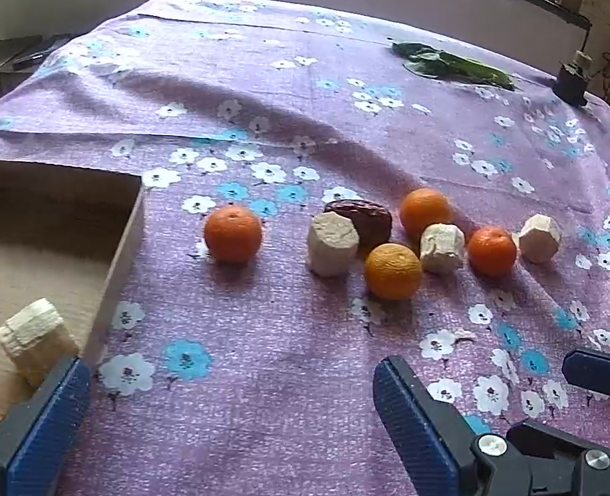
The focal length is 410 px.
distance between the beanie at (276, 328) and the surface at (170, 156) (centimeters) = not in frame
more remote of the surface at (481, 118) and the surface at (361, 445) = surface at (481, 118)
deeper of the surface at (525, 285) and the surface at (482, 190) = surface at (482, 190)
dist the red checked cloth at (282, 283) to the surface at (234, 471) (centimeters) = no red checked cloth in this image
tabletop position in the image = (268, 465)
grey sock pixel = not in view
